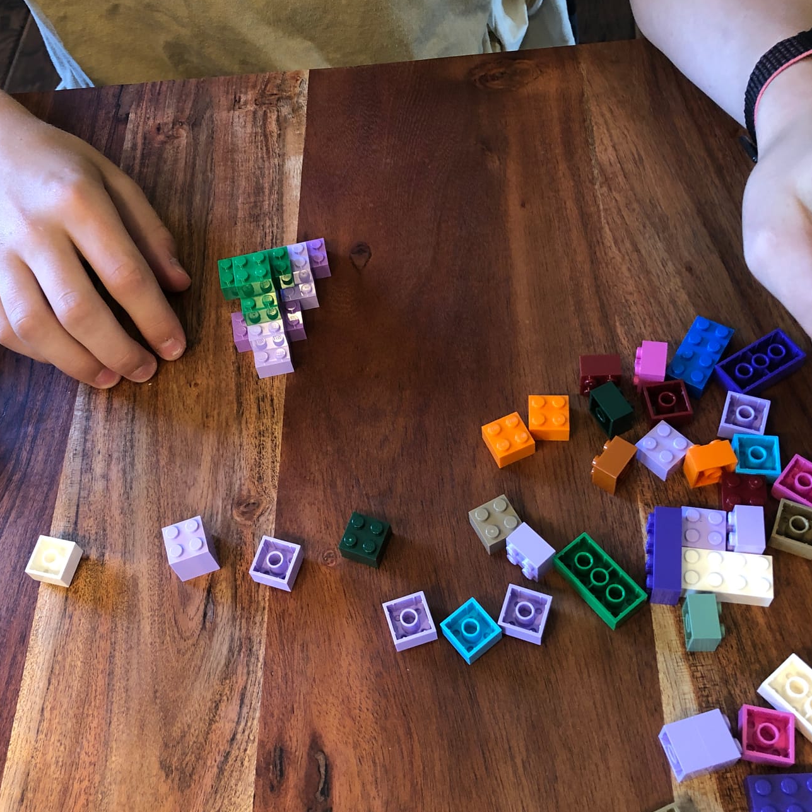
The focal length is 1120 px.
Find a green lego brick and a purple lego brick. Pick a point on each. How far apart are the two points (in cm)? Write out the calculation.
Green lego brick: at (599, 580), depth ≈ 30.9 cm
Purple lego brick: at (662, 555), depth ≈ 31.0 cm
Difference in the image plane ≈ 1.9 cm
Depth difference = 31.0 - 30.9 = 0.1 cm
Distance = sqrt(difference in the image plane^2 + depth difference^2) = sqrt(1.9^2 + 0.1^2) = 1.9 cm
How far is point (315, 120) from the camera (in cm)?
41.2
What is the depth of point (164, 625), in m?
0.320
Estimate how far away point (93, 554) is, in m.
0.336
